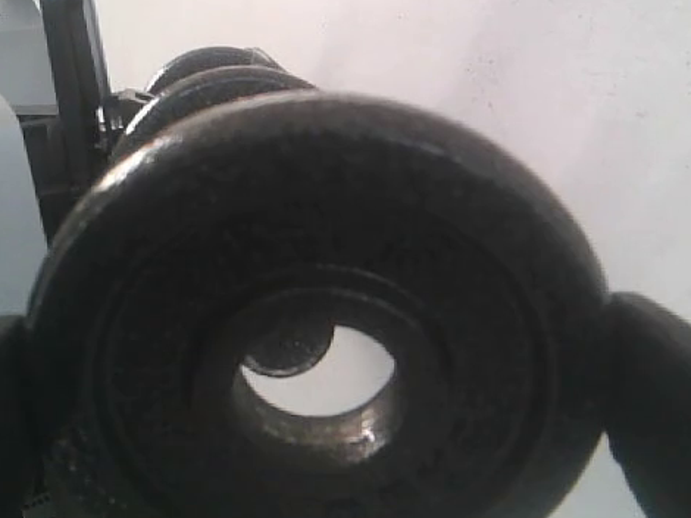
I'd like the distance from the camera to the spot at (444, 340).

10.0 centimeters.

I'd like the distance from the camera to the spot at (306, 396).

41.7 centimeters.

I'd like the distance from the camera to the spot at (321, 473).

10.7 centimeters.

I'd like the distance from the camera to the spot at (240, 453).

10.5 centimeters.

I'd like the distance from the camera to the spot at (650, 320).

9.8 centimeters.

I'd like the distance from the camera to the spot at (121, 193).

8.9 centimeters.

